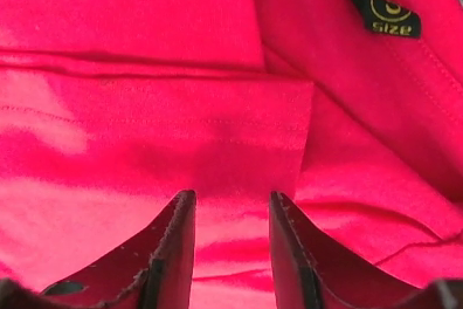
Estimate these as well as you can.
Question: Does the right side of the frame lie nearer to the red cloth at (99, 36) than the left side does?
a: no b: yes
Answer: a

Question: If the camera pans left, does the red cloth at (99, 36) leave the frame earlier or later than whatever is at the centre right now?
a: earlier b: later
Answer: b

